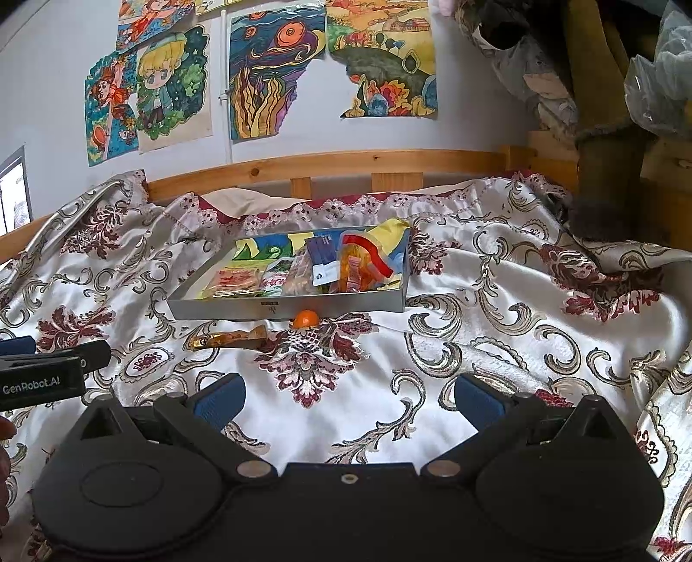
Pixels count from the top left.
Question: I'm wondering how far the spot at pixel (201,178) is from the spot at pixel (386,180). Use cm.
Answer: 45.9 centimetres.

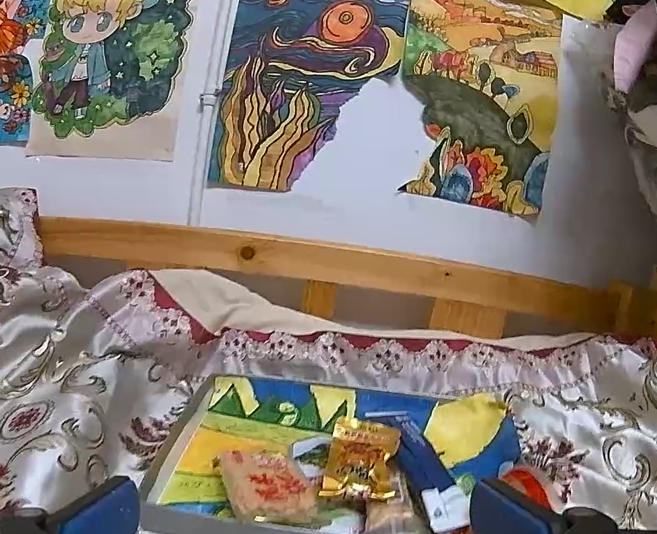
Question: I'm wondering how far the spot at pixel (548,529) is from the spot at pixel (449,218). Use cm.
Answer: 73.3 centimetres.

